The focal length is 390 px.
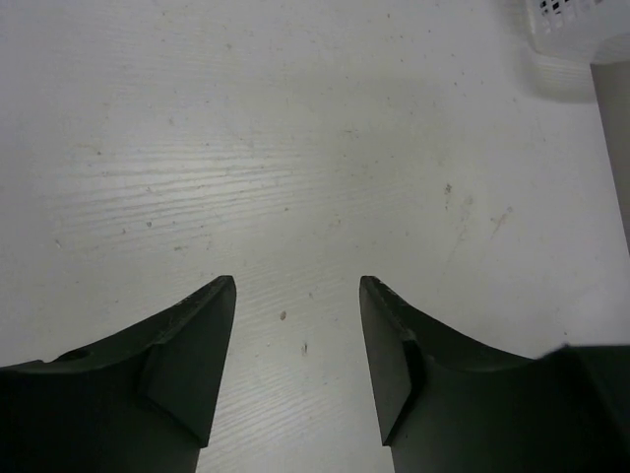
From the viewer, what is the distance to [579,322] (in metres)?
0.46

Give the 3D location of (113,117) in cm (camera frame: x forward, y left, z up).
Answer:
(20.6, 10.5, 6.7)

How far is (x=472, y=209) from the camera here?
0.36 metres

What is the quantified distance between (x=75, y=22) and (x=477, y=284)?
36.0 centimetres

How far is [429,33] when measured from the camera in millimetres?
358

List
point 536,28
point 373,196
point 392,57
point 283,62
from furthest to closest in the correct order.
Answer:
point 536,28, point 392,57, point 373,196, point 283,62

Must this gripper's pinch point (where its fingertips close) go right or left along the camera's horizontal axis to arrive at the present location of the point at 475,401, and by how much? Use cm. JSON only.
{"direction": "right", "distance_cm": 2.7}

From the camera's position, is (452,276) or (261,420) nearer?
(261,420)

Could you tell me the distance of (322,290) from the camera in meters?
0.27

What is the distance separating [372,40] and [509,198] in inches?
8.53

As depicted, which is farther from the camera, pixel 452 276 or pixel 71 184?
pixel 452 276

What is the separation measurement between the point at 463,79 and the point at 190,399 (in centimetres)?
39.2

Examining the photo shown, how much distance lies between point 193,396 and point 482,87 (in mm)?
417

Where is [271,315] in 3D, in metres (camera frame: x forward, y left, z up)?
(0.244, 0.023, -0.047)

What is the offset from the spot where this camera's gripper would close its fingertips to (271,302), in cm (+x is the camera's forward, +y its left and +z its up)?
(9.6, 1.9, -2.2)

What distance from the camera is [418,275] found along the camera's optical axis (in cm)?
31.8

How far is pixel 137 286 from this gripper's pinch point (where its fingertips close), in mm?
103

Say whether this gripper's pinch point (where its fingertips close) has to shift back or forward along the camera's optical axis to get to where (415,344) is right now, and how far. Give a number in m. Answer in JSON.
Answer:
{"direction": "back", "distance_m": 0.070}

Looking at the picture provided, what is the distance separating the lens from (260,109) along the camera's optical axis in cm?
25.5

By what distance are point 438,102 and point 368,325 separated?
0.29 m

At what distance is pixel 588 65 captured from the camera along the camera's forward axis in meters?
0.54

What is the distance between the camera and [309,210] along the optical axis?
10.53 inches

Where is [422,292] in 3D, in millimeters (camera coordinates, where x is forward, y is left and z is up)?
(319, -96, -42)

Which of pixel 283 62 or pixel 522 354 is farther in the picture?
pixel 522 354

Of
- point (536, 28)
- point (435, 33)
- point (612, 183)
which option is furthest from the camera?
point (612, 183)

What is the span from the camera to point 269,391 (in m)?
0.24

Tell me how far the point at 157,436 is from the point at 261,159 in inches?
7.80
